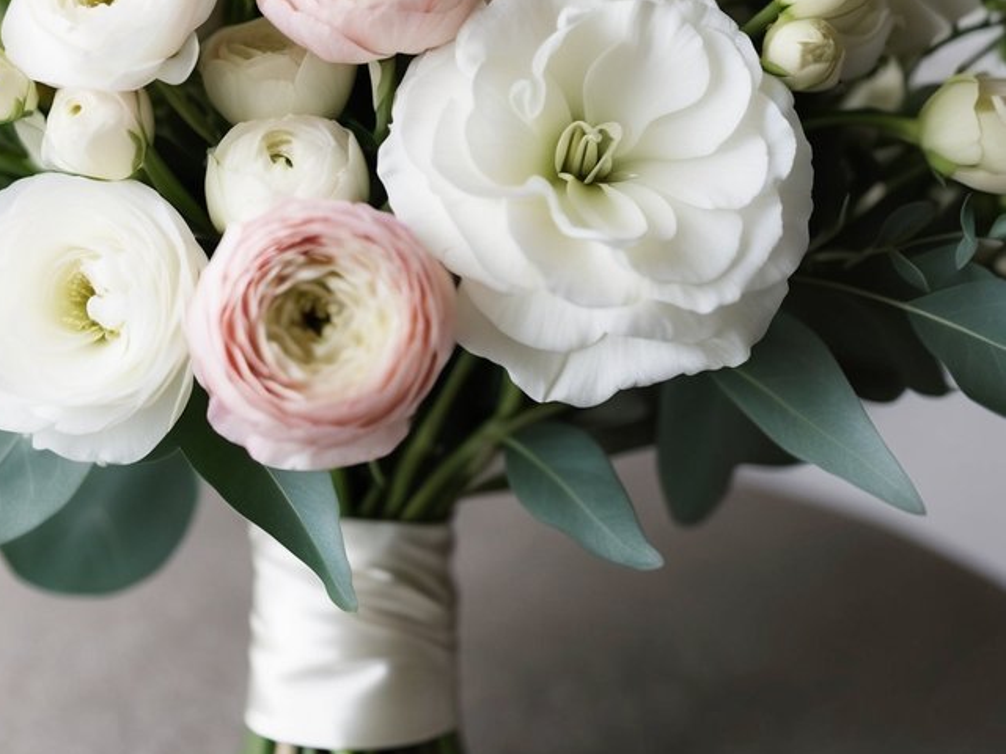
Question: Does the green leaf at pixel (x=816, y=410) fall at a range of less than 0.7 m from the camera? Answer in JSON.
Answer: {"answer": true}

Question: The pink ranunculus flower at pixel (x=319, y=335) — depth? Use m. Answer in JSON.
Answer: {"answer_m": 0.472}

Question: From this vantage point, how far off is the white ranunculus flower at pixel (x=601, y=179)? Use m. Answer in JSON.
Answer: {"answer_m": 0.490}

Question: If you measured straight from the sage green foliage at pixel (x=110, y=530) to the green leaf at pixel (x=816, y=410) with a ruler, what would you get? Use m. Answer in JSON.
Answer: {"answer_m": 0.189}

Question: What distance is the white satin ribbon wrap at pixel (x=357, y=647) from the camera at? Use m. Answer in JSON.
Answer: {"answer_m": 0.560}

